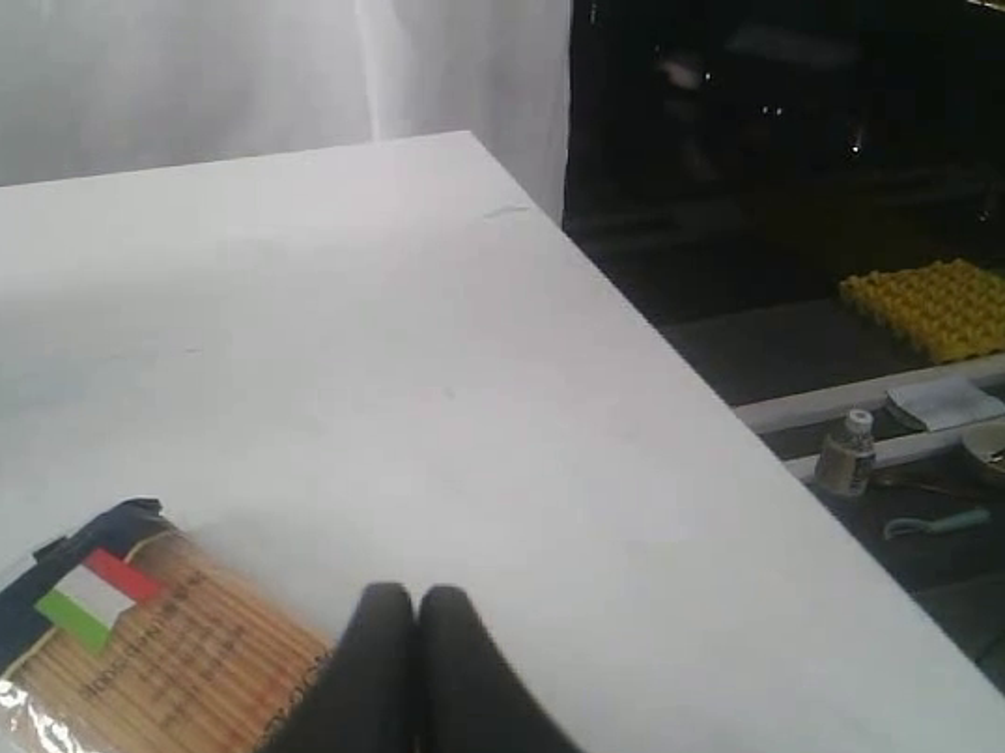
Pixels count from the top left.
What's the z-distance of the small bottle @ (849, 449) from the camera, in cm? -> 101.8 centimetres
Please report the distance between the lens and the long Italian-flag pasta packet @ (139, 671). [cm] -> 29.8 centimetres
